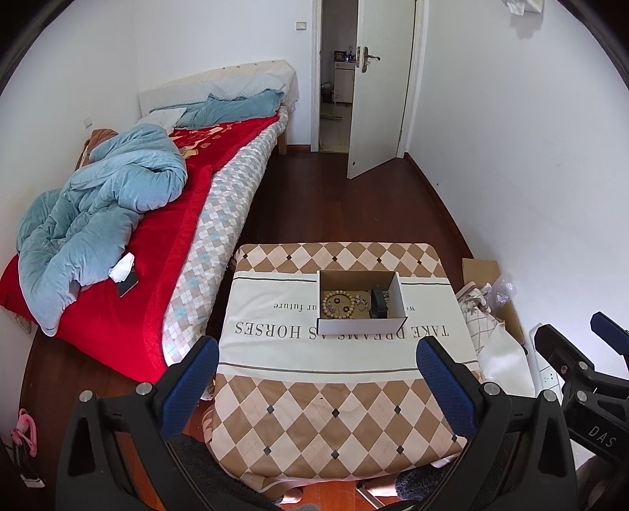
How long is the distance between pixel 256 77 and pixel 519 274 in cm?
225.4

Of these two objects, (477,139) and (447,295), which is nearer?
(447,295)

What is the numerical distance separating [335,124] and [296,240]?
2473mm

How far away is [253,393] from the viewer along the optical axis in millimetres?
405

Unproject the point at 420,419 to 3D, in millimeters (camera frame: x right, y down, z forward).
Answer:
(201, 296, 367)

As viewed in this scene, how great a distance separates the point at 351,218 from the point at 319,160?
2.915ft

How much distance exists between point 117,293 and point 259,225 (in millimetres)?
1019

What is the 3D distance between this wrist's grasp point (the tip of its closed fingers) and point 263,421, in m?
0.358

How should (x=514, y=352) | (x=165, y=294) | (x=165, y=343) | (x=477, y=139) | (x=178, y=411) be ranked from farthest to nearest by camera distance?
(x=477, y=139), (x=514, y=352), (x=165, y=294), (x=165, y=343), (x=178, y=411)

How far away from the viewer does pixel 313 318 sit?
521 mm

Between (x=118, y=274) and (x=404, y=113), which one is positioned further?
(x=404, y=113)

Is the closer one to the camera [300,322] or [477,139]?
[300,322]

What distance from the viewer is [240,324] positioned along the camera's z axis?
1.655 feet

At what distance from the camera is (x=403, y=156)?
2.163 m

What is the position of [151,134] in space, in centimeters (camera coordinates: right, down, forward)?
(-81.9, -66.0, 85.6)

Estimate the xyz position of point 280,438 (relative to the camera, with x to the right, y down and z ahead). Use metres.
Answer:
(-0.064, 0.308, 0.350)

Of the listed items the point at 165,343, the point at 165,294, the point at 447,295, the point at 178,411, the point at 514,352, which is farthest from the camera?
the point at 514,352

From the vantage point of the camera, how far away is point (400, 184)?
180.6 centimetres

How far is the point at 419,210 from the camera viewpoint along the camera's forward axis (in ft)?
5.211

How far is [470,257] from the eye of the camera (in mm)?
1191

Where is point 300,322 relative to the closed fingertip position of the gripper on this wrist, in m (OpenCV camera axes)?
(-0.034, 0.087, 0.383)

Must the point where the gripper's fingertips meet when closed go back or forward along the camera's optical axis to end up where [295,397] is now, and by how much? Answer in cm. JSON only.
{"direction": "forward", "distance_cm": 27.5}

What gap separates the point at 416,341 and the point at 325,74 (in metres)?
4.968

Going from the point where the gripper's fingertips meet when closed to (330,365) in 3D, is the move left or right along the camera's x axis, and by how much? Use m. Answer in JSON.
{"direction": "right", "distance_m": 0.028}

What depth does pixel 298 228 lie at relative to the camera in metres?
1.406

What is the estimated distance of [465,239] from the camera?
1.262 metres

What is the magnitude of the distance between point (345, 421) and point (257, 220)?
129.1 cm
